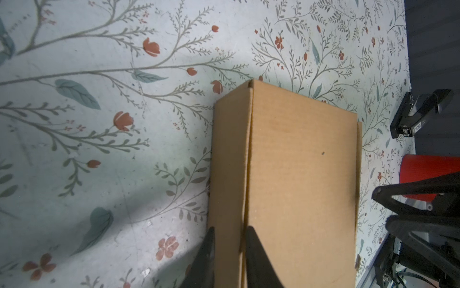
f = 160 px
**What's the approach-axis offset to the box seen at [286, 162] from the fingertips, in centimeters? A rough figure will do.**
Approximately 3 cm.

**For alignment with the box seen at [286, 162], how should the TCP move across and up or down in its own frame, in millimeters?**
Right by 40 mm, up by 25 mm.

